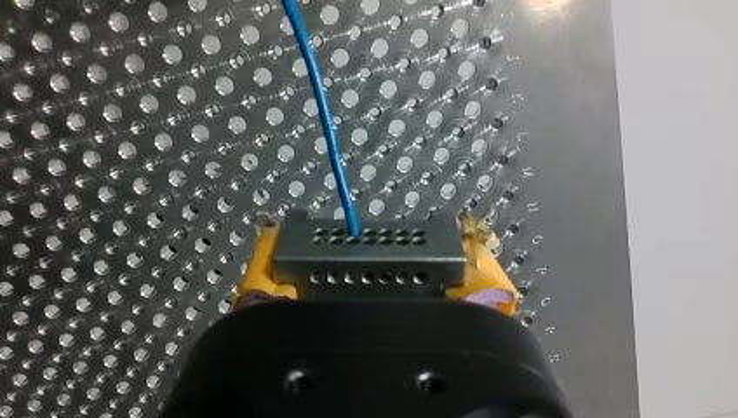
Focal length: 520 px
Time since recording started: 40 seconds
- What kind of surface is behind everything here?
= It's a shiny metal plate full of round holes, with letters marked along one side.
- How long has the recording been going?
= It has been going for 40 seconds.
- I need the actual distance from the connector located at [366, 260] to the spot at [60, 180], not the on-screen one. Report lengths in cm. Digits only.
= 23.6
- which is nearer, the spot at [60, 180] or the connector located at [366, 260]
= connector located at [366, 260]
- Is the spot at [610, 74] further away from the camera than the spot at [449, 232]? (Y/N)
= Y
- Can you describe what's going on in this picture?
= A grey metal block with rows of small holes sits between two worn orange-yellow gripper fingers, with a blue cable running from it toward the top of the view. The black body of the gripper fills the bottom of the picture. Behind it all is a metal plate covered in a grid of holes.
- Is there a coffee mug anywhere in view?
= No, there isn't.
